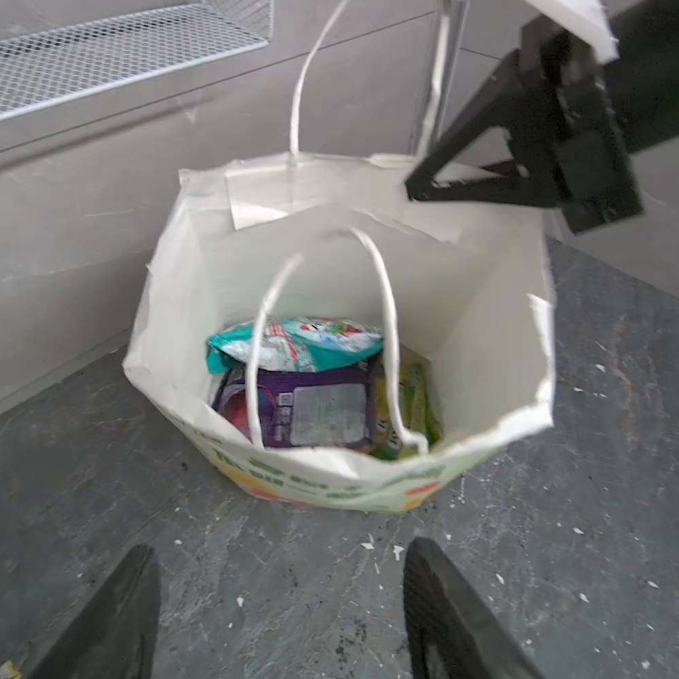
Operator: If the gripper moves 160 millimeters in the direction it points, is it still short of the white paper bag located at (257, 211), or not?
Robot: Yes
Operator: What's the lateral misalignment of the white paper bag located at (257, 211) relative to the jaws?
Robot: About 1.2 centimeters to the left, I think.
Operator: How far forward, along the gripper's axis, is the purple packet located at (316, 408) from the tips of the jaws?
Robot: About 25.5 centimeters along the axis.
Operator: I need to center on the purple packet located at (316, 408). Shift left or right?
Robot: I'd say right.
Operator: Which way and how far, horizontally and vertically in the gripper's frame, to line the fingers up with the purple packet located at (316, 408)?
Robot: It's 3.3 centimeters to the right and 15.8 centimeters down in the gripper's frame.
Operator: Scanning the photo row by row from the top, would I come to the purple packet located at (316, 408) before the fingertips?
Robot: Yes.
